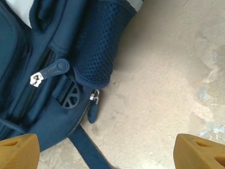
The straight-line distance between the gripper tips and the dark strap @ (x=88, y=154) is 14 cm.
